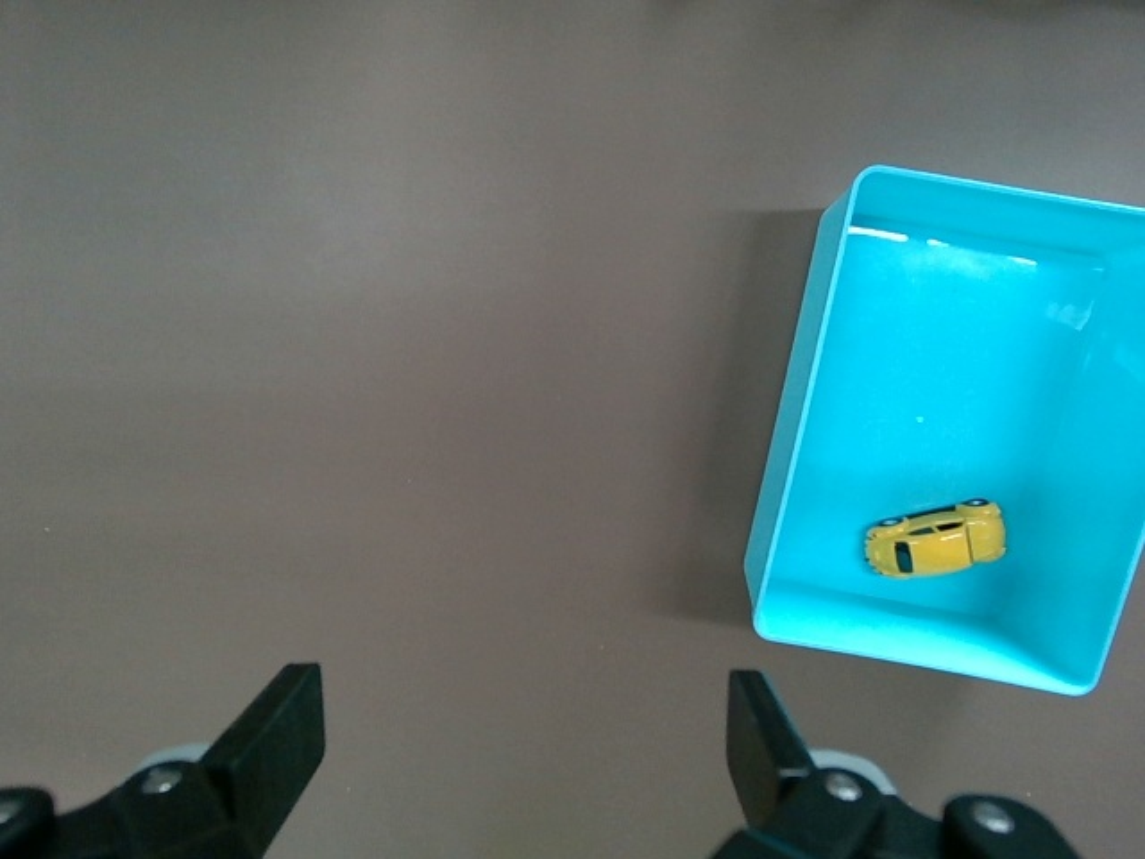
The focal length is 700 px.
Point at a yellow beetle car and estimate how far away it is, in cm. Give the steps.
Pixel: (940, 541)
Edge pixels: (866, 557), (1004, 526)
Apparent size = √((1004 - 866)² + (557 - 526)²) = 141 px
Physical size ≈ 10.5 cm
Depth = focal length × physical size / apparent size = 700 × 10.5 / 141 = 52.1 cm
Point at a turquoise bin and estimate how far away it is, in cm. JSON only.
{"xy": [968, 365], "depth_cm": 54.4}
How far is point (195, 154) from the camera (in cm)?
55.1
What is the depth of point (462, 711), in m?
0.61
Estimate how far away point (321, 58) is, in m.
0.53
